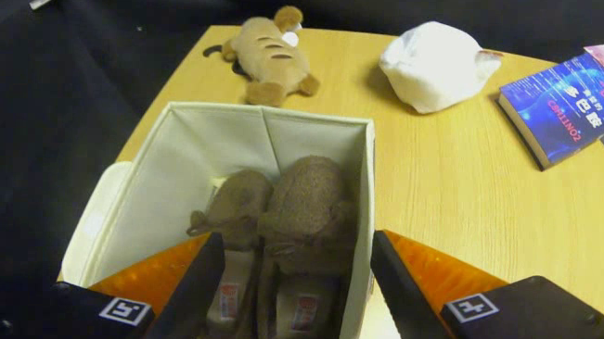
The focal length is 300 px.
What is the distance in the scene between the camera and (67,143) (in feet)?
1.987

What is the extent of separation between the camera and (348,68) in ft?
1.675

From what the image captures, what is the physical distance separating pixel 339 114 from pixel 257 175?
202 millimetres

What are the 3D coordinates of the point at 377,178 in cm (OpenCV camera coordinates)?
(9.9, 1.5, 39.7)

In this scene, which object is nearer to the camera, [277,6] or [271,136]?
[271,136]

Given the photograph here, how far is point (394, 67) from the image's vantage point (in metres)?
0.387

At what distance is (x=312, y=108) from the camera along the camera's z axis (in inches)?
18.27

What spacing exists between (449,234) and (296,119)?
0.255 meters

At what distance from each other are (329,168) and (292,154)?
4.0cm

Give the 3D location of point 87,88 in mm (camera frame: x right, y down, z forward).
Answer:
(-561, -213, 624)

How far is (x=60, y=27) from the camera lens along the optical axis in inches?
19.60

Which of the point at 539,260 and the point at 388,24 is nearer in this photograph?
the point at 539,260

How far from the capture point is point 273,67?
43.3cm

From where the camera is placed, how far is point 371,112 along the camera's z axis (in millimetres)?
454

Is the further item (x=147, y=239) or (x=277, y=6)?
(x=277, y=6)

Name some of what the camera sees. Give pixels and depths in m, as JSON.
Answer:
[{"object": "table", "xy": [518, 207], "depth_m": 0.345}]

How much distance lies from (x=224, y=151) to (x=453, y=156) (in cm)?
31.1

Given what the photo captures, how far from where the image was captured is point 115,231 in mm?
212
